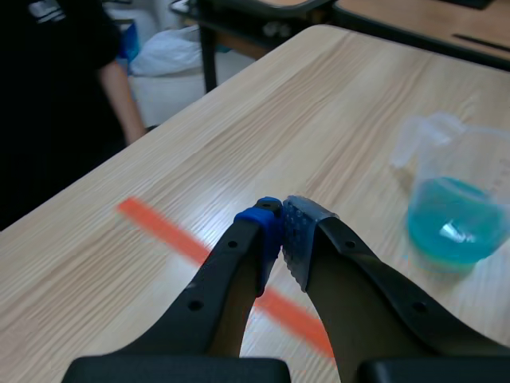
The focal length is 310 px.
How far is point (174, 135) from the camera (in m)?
0.39
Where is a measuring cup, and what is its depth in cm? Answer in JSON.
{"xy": [457, 213], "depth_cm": 24.2}
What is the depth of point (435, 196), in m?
0.25
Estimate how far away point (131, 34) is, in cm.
211.4
